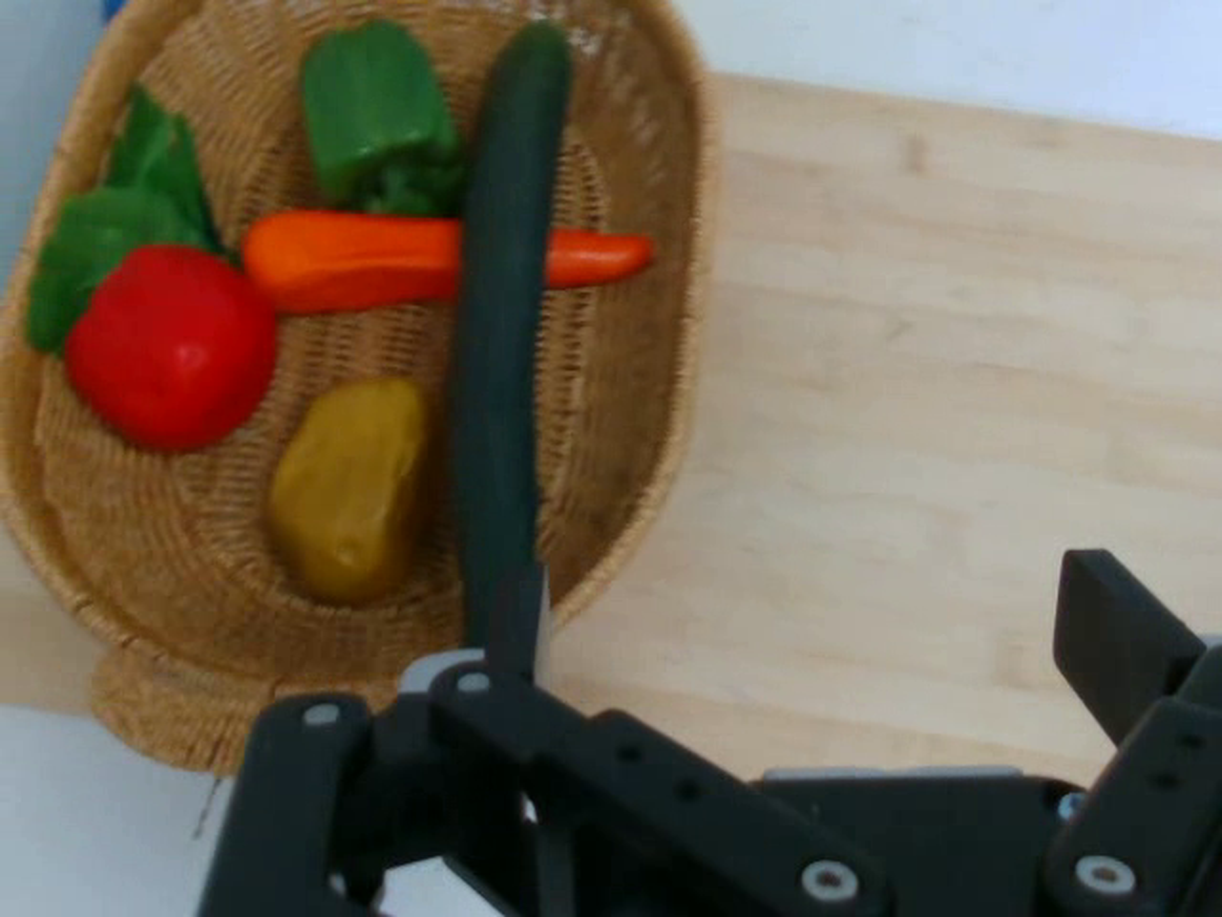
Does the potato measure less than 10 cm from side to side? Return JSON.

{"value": true}

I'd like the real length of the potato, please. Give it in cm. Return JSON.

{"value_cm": 8.9}

